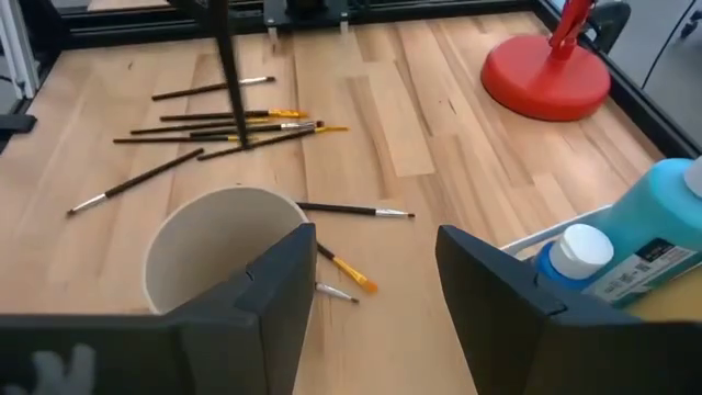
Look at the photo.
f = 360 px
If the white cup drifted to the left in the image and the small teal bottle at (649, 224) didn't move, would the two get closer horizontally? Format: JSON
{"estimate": "no"}

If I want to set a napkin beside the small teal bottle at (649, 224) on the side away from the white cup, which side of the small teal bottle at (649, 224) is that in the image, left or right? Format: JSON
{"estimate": "right"}

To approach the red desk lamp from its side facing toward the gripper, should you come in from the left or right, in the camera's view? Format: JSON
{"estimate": "left"}

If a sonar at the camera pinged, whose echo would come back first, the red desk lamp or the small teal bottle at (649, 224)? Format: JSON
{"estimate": "the small teal bottle"}

